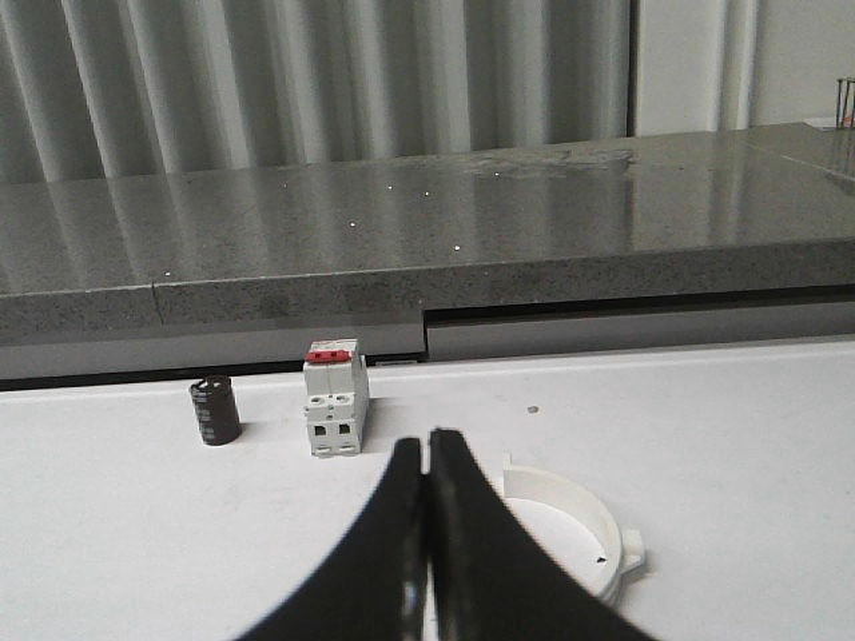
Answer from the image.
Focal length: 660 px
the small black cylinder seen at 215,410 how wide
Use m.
0.030

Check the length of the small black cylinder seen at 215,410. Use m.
0.054

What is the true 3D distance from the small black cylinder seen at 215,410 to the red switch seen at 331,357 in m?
0.103

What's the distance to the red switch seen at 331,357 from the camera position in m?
0.474

